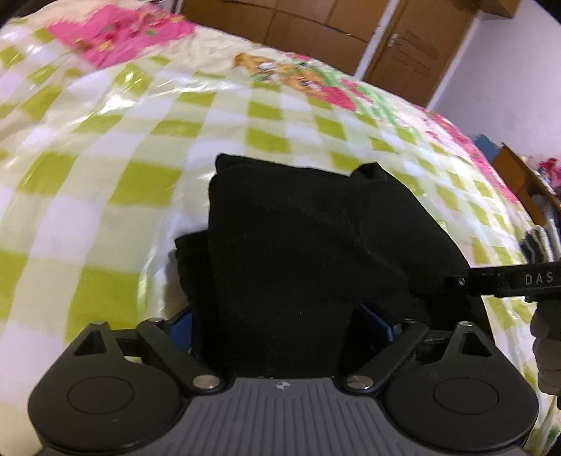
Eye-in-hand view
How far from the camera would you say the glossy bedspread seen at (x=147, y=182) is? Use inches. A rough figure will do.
Its depth is about 8 inches.
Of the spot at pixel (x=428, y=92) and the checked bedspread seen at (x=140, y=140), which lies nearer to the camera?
It's the checked bedspread seen at (x=140, y=140).
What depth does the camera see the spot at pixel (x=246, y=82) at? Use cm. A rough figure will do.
The camera is 42 centimeters from the spot at pixel (x=246, y=82).
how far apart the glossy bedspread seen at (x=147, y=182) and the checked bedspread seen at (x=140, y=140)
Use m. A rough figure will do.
About 0.07 meters apart.
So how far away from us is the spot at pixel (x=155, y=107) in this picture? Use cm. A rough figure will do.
Roughly 29 centimeters from the viewpoint.
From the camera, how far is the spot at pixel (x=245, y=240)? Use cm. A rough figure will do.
Somewhere near 12 centimeters.
